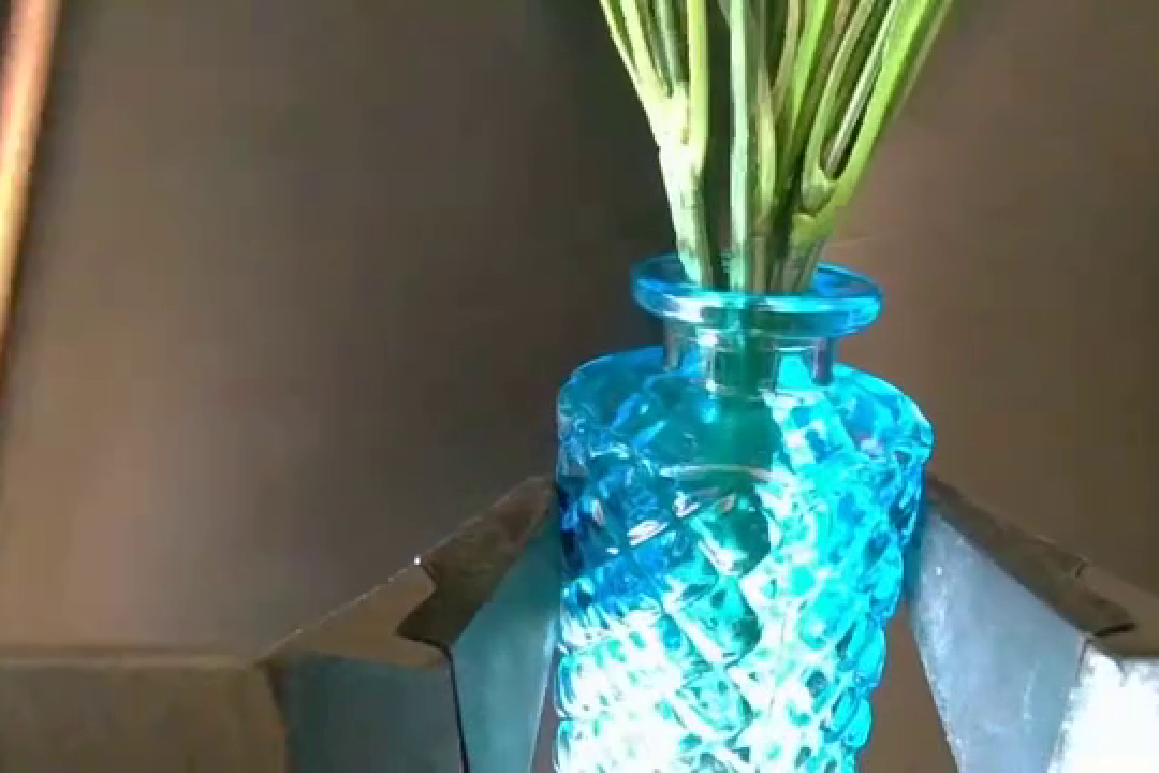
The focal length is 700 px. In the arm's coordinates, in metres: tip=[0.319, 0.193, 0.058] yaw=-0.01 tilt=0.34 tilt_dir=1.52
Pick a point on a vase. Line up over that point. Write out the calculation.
Vase: pixel (745, 451)
Where the gripper would land: (732, 514)
Offset right in the picture ≈ -0.001 m
Offset up in the picture ≈ 0.012 m
Picture right, in the arm's axes = (cos(yaw), sin(yaw)) = (cos(-0.01), sin(-0.01)) = (1.000, -0.010)
Picture up, in the arm's axes = (-sin(yaw), cos(yaw)) = (0.010, 1.000)
Move = offset right · picture right + offset up · picture up = -0.001 · (1.000, -0.010) + 0.012 · (0.010, 1.000) = (-0.001, 0.012) m
Goal = tip + move = (0.319, 0.193) + (-0.001, 0.012) = (0.318, 0.205) m
Distance to move = √((-0.001)² + 0.012²) = 0.012 m
Lined up before moving (within 0.02 m)? 0.012 < 0.02, so yes
